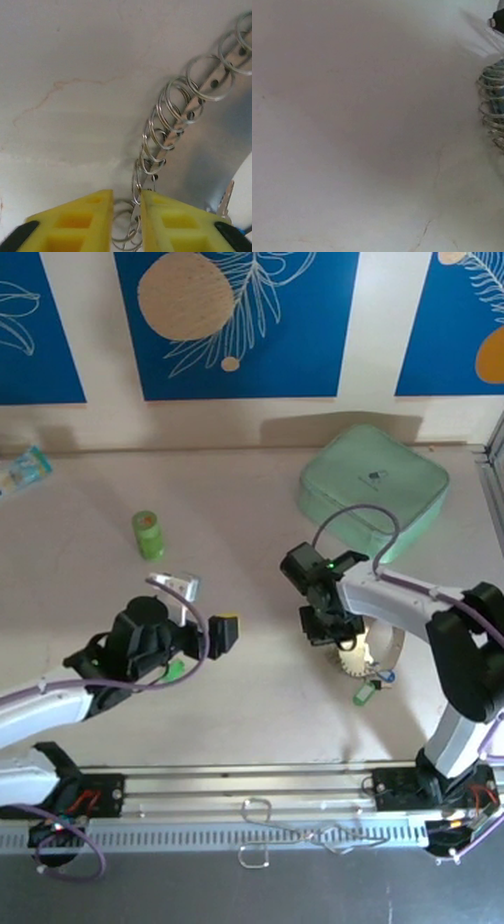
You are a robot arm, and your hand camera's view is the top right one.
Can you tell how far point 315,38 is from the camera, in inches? 12.7 inches
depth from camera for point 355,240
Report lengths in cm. 24.8 centimetres
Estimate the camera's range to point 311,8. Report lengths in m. 0.341 metres
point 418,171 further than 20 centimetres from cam Yes
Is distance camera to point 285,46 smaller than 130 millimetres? No
